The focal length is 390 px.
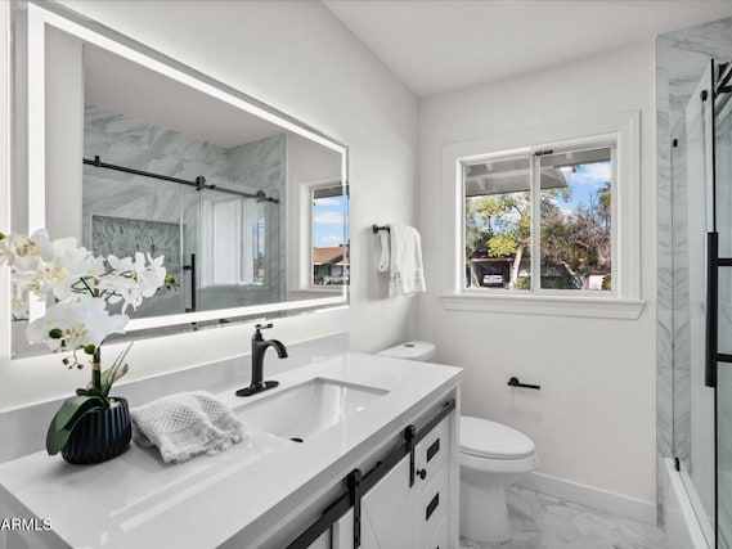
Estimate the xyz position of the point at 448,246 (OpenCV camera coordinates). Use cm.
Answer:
(53, -18, 253)

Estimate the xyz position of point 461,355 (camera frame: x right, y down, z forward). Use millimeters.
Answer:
(604, 514, 2468)

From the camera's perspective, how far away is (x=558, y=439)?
2.19 meters

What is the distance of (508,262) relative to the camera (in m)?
2.47

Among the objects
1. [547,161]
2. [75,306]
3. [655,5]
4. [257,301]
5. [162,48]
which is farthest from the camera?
[547,161]

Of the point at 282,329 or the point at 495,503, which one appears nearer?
the point at 282,329

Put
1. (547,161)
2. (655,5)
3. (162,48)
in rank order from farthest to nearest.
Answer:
1. (547,161)
2. (655,5)
3. (162,48)

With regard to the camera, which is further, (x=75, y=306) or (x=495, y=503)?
(x=495, y=503)

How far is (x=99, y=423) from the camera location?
0.76 meters

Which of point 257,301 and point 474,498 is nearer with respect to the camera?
point 257,301

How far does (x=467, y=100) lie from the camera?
247cm

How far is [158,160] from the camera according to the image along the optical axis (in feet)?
3.56

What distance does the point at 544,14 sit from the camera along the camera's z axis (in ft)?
5.94

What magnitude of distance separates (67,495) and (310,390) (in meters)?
0.78

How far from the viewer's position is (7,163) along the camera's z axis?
0.81 m

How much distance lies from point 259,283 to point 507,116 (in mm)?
1847

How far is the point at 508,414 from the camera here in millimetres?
2330

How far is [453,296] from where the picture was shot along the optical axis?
2.48 m

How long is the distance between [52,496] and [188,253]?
2.13ft

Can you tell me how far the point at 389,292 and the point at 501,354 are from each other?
82 centimetres

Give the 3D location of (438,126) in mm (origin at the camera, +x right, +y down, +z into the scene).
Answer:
(478, -980, 2580)

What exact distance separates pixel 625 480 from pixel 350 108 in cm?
237

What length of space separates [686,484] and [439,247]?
5.49ft
